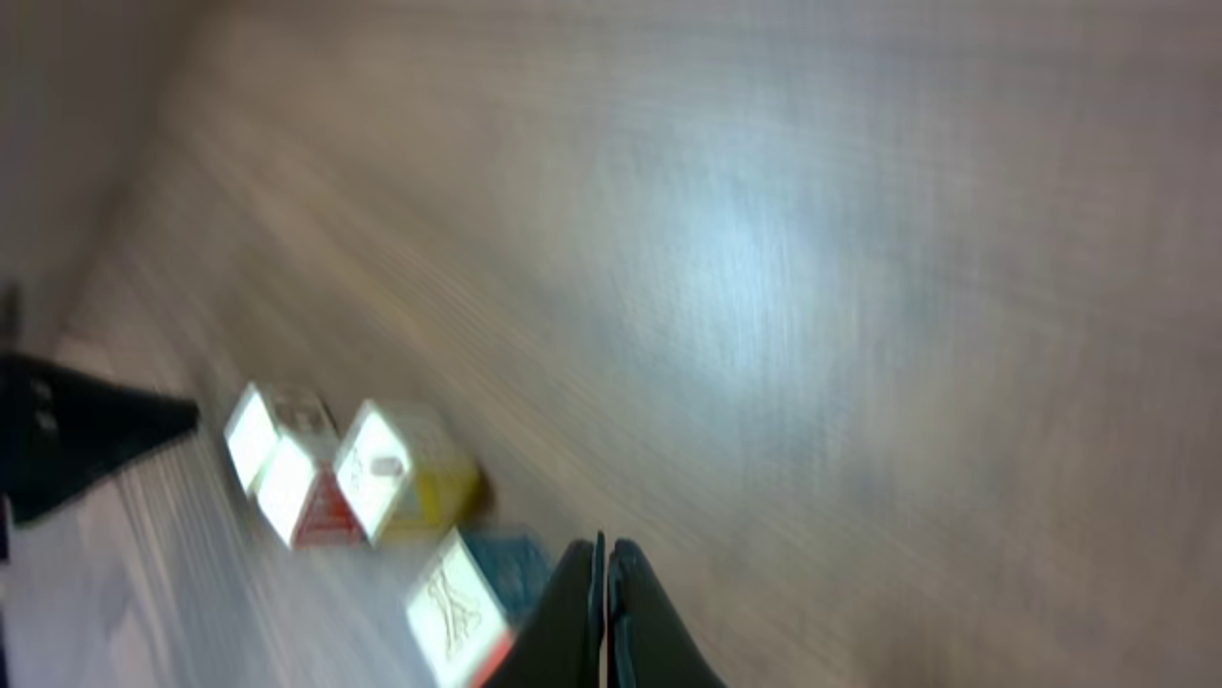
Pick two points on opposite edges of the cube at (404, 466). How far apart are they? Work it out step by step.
Physical size ≈ 3.7 cm
Edges: (353, 507), (446, 434)
Size in the image = sqrt((446 - 353)^2 + (507 - 434)^2) = 118 px
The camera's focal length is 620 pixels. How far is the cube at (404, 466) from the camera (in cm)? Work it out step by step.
Distance = focal length * physical size / size in the image = 620 * 3.7 / 118 = 19.4 cm
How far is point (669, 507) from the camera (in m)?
0.167
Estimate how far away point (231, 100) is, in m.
0.405
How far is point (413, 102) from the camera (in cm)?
27.5
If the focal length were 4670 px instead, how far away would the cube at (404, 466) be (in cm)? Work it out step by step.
Distance = focal length * physical size / size in the image = 4670 * 3.7 / 118 = 146.4 cm
